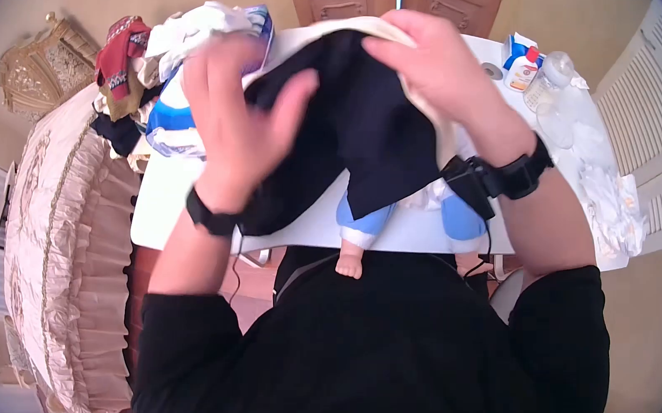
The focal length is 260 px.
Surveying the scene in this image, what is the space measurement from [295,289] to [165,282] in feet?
1.036

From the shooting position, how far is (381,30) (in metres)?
0.165

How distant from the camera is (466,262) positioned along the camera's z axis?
1.114ft

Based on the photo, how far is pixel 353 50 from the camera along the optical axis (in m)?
0.195

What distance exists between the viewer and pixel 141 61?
0.581 meters

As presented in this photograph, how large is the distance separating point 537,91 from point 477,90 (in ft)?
1.386

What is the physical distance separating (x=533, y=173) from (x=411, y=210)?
0.741ft

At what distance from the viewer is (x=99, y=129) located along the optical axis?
731mm

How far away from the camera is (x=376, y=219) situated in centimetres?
33.7

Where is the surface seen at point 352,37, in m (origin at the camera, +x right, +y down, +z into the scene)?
(0.019, -0.145, 0.185)

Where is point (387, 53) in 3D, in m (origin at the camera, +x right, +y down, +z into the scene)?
(0.045, -0.120, 0.173)

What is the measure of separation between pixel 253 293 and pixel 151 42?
1.047 metres

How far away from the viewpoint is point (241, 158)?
0.632 feet

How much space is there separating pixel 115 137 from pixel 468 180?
4.044 feet

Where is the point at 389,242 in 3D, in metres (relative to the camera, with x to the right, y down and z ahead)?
(0.089, 0.056, 0.383)

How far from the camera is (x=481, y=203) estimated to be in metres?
0.212

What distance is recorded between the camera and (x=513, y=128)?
15.5cm
